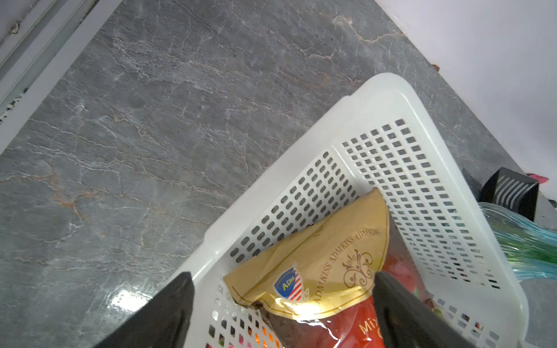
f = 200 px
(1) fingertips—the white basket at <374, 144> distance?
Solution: approx 15.9cm
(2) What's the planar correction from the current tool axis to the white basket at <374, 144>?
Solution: 9.5cm to the right / 2.2cm up
